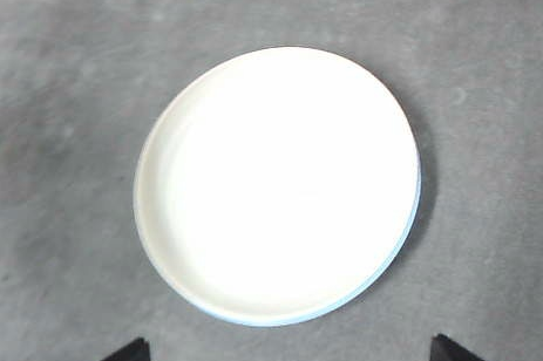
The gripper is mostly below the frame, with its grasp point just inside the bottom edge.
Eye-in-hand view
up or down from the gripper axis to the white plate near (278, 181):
down
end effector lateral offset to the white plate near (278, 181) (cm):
1 to the left
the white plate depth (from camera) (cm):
40
